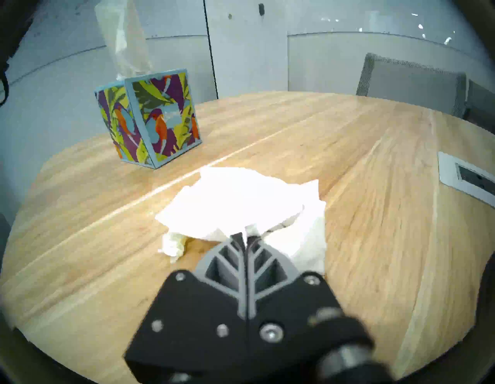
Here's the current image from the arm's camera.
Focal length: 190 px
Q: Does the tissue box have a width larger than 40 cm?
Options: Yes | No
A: No
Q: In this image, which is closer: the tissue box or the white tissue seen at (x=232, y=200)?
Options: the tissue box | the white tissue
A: the white tissue
